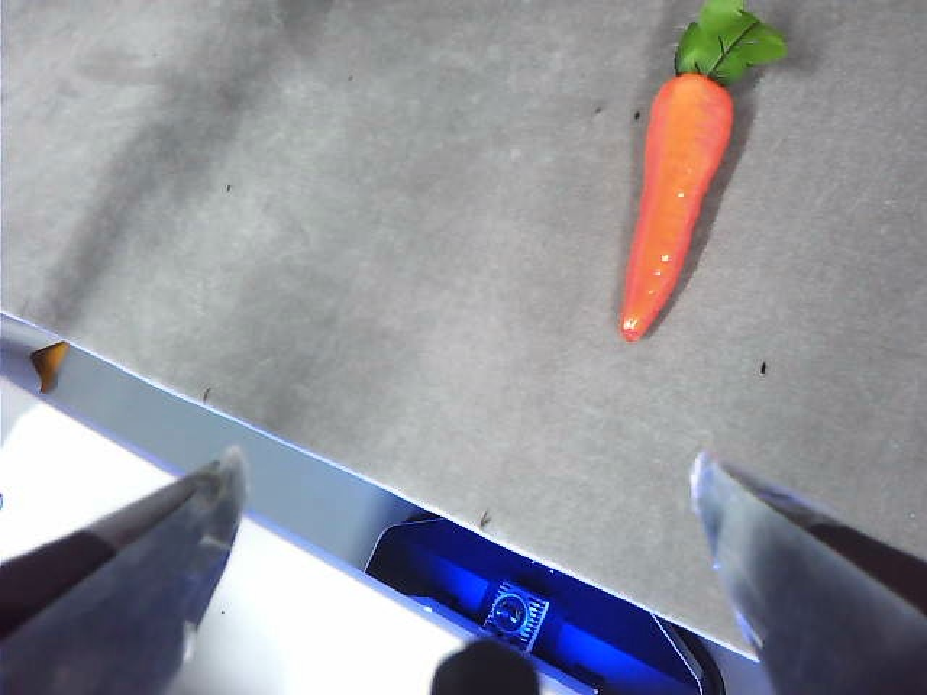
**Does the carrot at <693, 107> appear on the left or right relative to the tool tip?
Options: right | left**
right

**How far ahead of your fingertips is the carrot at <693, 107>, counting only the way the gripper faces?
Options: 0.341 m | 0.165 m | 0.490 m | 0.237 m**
0.237 m

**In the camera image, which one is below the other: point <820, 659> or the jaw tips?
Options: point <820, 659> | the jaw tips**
point <820, 659>

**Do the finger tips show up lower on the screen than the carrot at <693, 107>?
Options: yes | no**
yes

